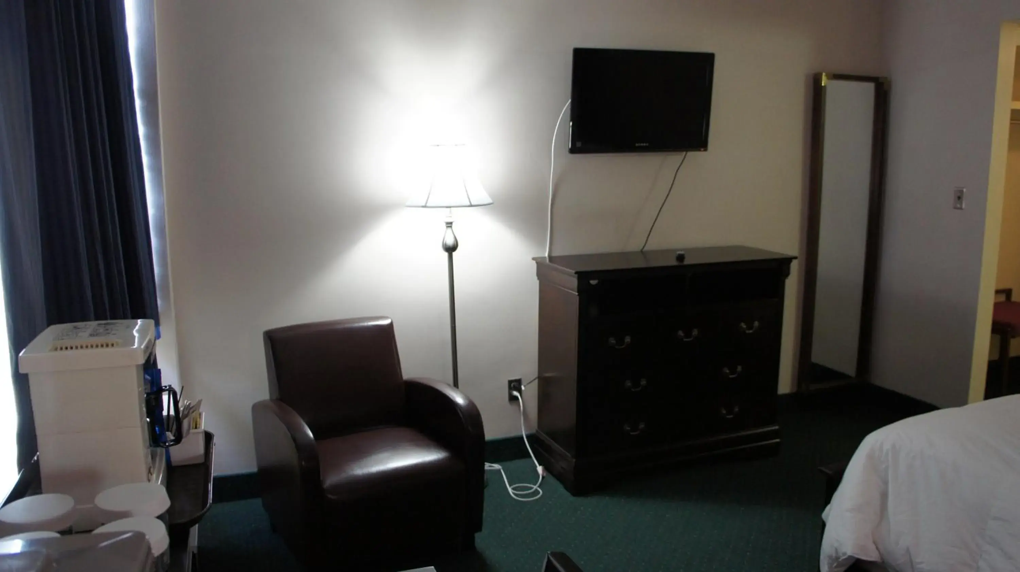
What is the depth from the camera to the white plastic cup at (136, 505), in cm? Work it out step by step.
Edges: (94, 505), (169, 497)
Real span across the line of sight ≈ 16.4 cm
Span in pixels = √((169 − 94)² + (505 − 497)²) = 75 px
Focal length ≈ 720 px
Depth = focal length × real span / span in pixels = 720 × 16.4 / 75 = 157.4 cm
